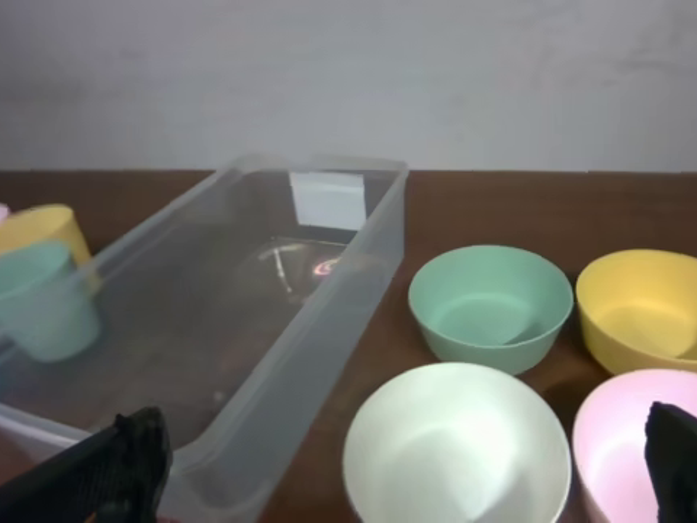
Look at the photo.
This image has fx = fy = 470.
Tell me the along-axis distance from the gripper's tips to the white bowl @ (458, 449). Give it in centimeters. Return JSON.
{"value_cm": 15.0}
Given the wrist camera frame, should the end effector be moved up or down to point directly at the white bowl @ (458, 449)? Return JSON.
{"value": "down"}
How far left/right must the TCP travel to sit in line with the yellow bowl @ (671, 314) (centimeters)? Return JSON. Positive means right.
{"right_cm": 21.7}
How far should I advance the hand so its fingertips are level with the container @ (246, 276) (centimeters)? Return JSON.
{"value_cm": 35.8}
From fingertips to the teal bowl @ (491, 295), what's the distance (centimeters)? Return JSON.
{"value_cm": 32.8}
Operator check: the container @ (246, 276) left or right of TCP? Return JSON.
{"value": "left"}
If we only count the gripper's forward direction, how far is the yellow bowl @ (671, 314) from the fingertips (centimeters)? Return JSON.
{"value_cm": 25.3}
